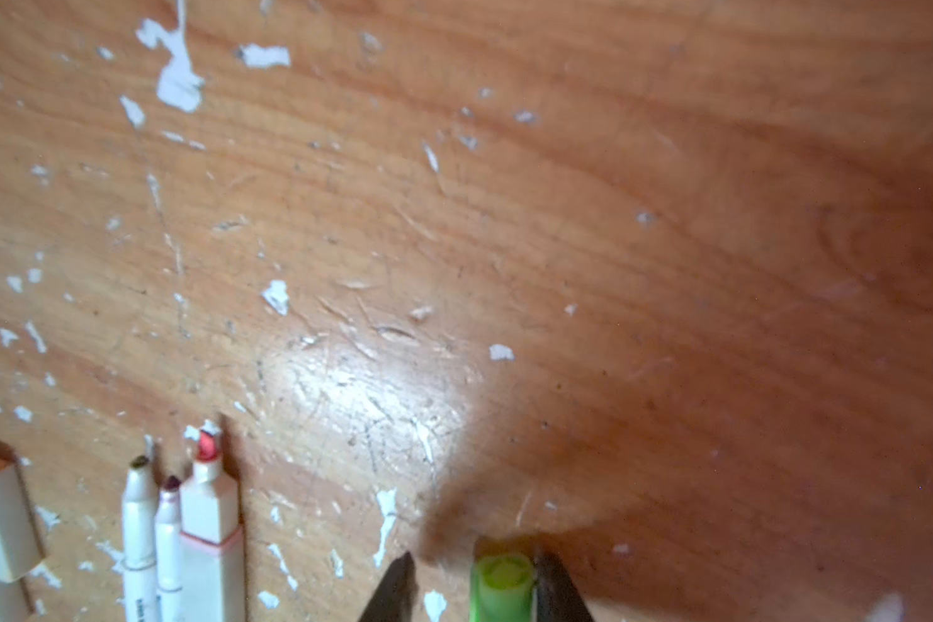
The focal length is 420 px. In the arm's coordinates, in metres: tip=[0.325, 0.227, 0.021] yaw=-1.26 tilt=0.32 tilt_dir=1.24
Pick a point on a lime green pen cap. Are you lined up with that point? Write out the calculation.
Lime green pen cap: at (502, 575)
Where the gripper would land: (470, 576)
Gap right in the picture ≈ 0.007 m
Gap up in the picture ≈ 0.003 m
Picture right, in the arm's axes = (cos(yaw), sin(yaw)) = (cos(-1.26), sin(-1.26)) = (0.306, -0.952)
Picture up, in the arm's axes = (-sin(yaw), cos(yaw)) = (0.952, 0.306)
Move = gap right · picture right + gap up · picture up = 0.007 · (0.306, -0.952) + 0.003 · (0.952, 0.306) = (0.005, -0.006) m
New position = tip + move = (0.325, 0.227) + (0.005, -0.006) = (0.330, 0.221) m
Distance to move = √(0.005² + (-0.006)²) = 0.008 m
Lined up (within 0.02 m)? 0.008 < 0.02, so yes
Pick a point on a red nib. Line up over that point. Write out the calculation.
Red nib: at (208, 447)
Where the gripper would land: (470, 576)
Gap right in the picture ≈ -0.065 m
Gap up in the picture ≈ 0.023 m
Picture right, in the arm's axes = (cos(yaw), sin(yaw)) = (cos(-1.26), sin(-1.26)) = (0.306, -0.952)
Picture up, in the arm's axes = (-sin(yaw), cos(yaw)) = (0.952, 0.306)
Move = gap right · picture right + gap up · picture up = -0.065 · (0.306, -0.952) + 0.023 · (0.952, 0.306) = (0.002, 0.069) m
New position = tip + move = (0.325, 0.227) + (0.002, 0.069) = (0.327, 0.296) m
Distance to move = √(0.002² + 0.069²) = 0.069 m
Lined up already (within 0.02 m)? 0.069 ≥ 0.02, so no
